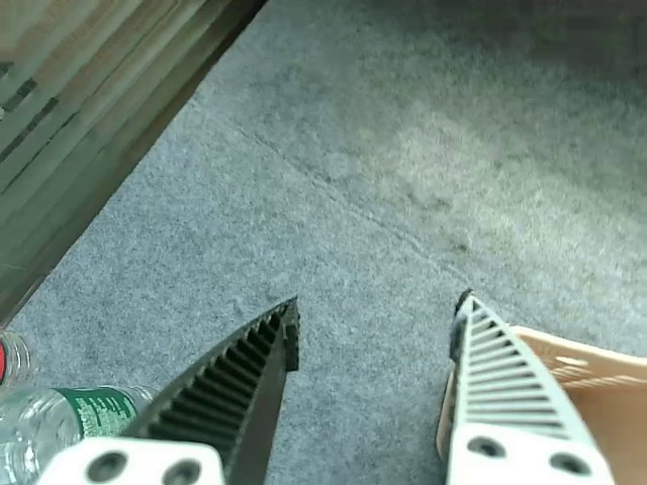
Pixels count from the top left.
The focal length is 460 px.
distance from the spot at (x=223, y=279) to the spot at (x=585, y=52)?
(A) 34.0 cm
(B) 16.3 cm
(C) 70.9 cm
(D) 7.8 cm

A

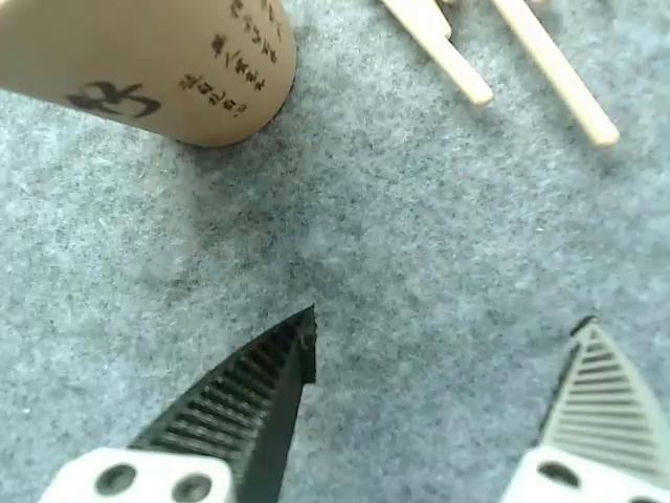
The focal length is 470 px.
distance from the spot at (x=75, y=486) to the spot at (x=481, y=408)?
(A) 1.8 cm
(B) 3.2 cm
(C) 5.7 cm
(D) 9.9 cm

D

